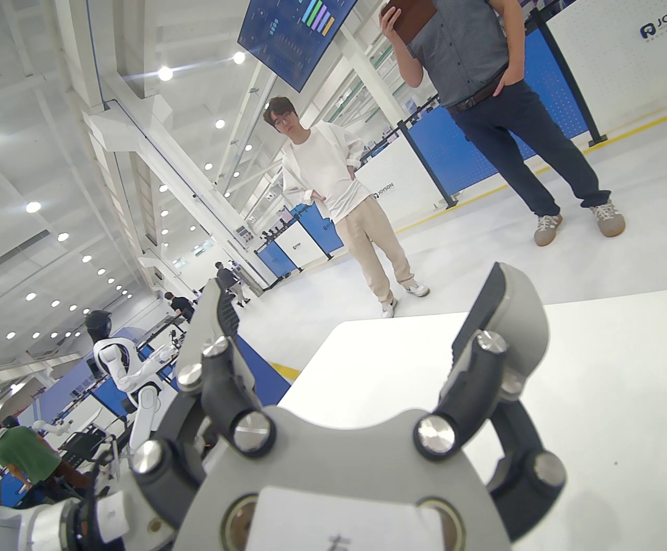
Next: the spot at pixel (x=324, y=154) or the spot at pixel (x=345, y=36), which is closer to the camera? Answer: spot at pixel (x=324, y=154)
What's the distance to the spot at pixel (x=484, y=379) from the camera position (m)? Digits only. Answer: 0.06
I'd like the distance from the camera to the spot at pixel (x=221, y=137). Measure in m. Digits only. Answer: 5.31
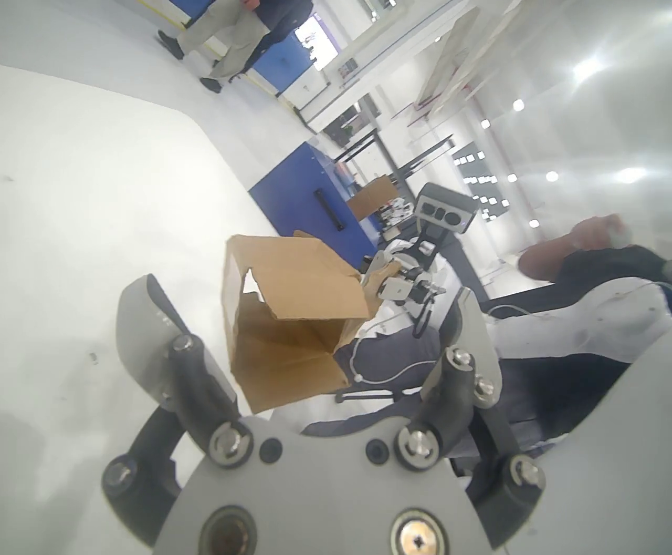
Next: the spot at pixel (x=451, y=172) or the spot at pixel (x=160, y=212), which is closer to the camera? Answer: spot at pixel (x=160, y=212)
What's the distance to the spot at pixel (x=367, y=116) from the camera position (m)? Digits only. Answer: 6.49
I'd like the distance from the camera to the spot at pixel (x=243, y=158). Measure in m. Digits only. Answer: 2.39
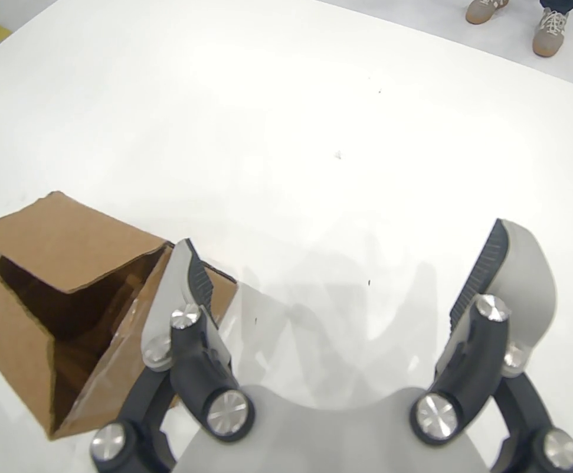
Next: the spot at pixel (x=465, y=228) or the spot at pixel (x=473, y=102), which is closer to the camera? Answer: spot at pixel (x=465, y=228)
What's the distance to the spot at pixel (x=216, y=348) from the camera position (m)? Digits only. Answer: 0.09
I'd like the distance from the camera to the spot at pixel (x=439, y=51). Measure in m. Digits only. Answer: 0.25
